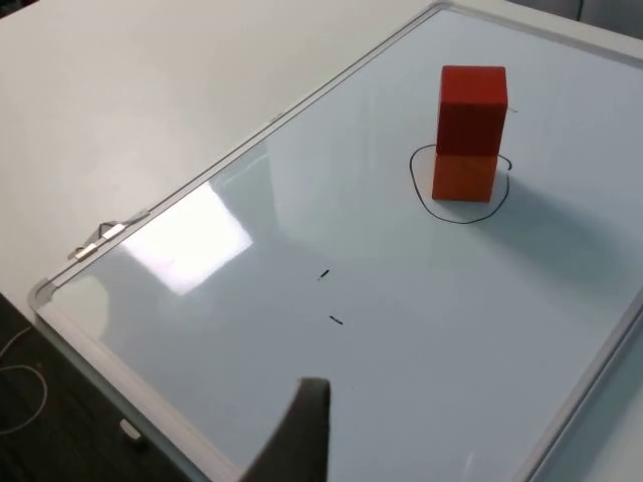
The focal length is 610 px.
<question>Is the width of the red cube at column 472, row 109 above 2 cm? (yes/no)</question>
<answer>Yes</answer>
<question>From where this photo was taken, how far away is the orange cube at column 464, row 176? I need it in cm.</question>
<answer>50.8</answer>
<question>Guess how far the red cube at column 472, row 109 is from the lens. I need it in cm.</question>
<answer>46.1</answer>
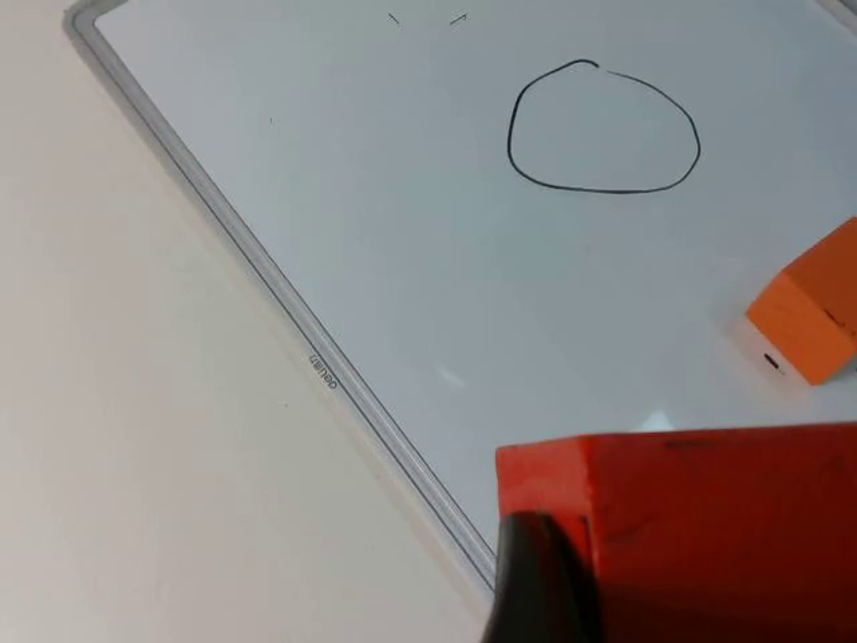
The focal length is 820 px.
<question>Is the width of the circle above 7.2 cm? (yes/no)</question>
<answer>Yes</answer>
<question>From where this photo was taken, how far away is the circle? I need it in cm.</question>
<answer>47.4</answer>
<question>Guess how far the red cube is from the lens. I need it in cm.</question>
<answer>10.7</answer>
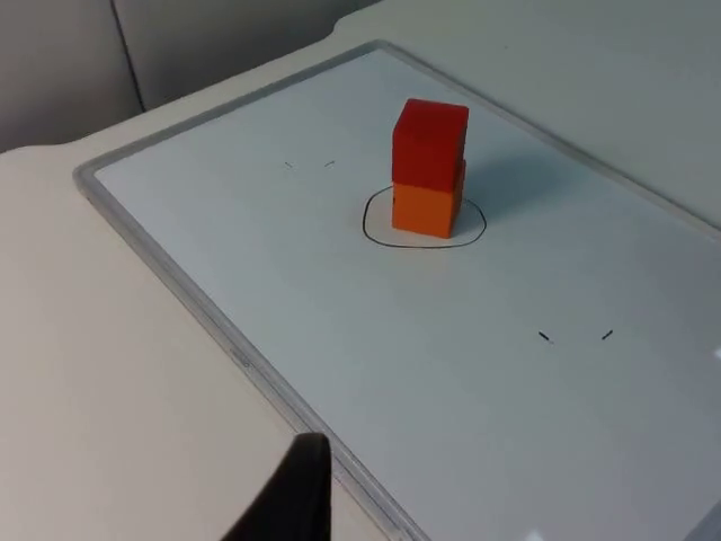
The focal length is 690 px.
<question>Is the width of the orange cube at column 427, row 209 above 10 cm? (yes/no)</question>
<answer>No</answer>
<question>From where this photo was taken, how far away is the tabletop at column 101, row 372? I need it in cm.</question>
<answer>50.7</answer>
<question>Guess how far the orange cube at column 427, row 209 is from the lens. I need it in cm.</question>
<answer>57.0</answer>
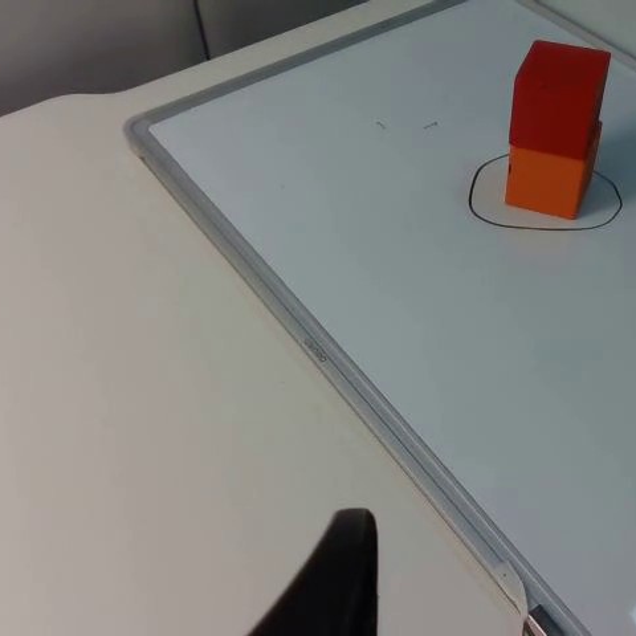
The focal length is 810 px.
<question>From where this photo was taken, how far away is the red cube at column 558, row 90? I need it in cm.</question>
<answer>49.8</answer>
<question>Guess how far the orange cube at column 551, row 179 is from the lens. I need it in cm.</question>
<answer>54.5</answer>
